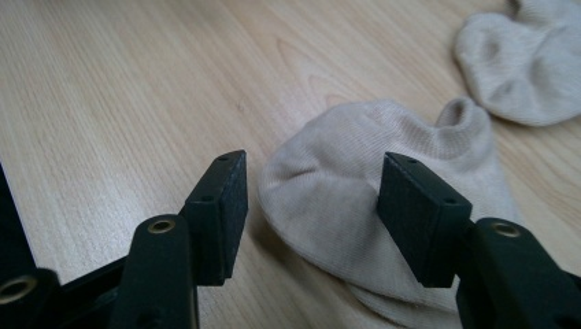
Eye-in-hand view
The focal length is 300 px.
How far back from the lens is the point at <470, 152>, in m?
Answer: 0.113 m
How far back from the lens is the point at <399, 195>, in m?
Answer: 0.083 m
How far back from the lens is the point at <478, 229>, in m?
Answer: 0.064 m
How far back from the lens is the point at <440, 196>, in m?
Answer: 0.069 m
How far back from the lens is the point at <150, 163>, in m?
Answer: 0.126 m
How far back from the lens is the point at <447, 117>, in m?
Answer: 0.130 m
